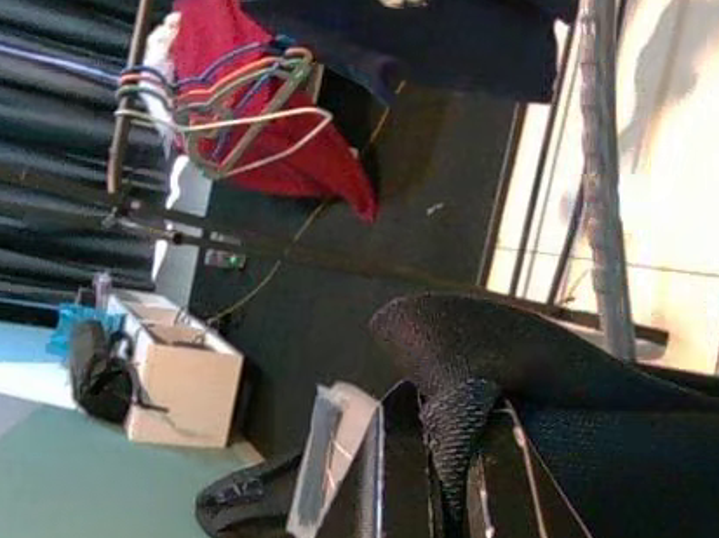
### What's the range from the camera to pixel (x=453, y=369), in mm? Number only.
103

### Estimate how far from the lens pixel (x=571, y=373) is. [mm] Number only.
108

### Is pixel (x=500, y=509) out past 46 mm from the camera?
yep

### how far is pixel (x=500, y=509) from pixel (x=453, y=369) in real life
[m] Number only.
0.030

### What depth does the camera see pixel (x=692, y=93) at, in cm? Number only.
106.9

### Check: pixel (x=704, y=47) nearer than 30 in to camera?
nope

